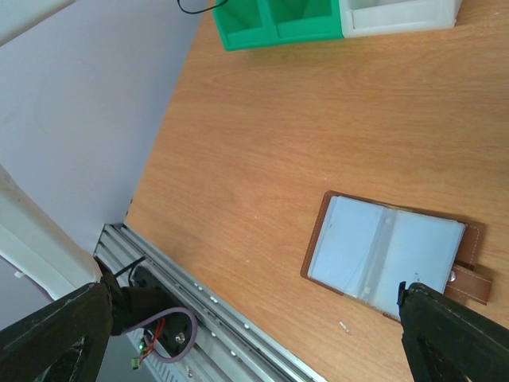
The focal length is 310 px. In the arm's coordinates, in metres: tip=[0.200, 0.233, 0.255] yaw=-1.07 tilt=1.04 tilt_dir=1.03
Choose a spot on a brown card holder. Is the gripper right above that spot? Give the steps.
Brown card holder: at (469, 284)
Spot straight below the gripper: (441, 311)
Gap right in the image ≈ 0.027 m
Gap up in the image ≈ 0.020 m
Image right, in the arm's axes = (cos(yaw), sin(yaw)) = (cos(-1.07), sin(-1.07)) = (0.480, -0.877)
Image up, in the arm's axes = (-sin(yaw), cos(yaw)) = (0.877, 0.480)
Move = gap right · image right + gap up · image up = 0.027 · (0.480, -0.877) + 0.020 · (0.877, 0.480) = (0.030, -0.014) m
New position = tip + move = (0.200, 0.233) + (0.030, -0.014) = (0.230, 0.219) m
Length of the move = √(0.030² + (-0.014)²) = 0.033 m
Lined up (within 0.02 m)? 0.033 ≥ 0.02, so no
